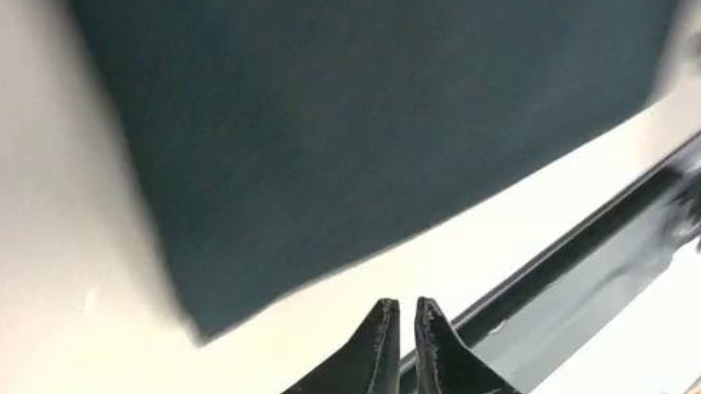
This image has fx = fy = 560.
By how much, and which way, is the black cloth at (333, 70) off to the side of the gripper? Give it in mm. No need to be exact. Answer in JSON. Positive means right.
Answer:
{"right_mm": -22}
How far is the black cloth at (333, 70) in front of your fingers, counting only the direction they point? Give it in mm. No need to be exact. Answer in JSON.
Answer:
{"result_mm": 64}
